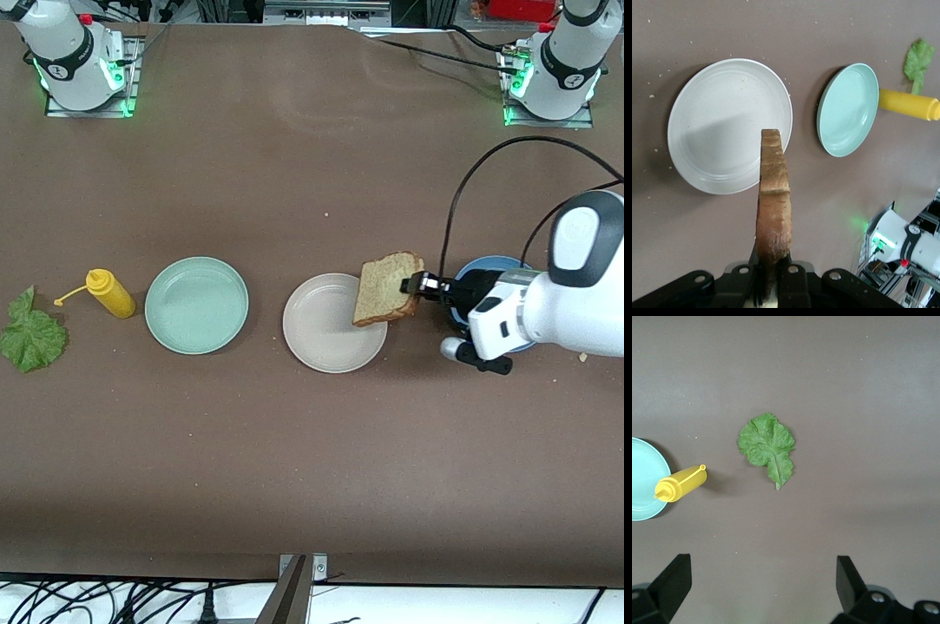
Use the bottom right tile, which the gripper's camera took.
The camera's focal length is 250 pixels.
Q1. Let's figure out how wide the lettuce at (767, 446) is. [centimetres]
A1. The lettuce at (767, 446) is approximately 14.2 centimetres in width.

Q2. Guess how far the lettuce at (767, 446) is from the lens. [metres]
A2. From where the picture was taken, the lettuce at (767, 446) is about 0.548 metres away.

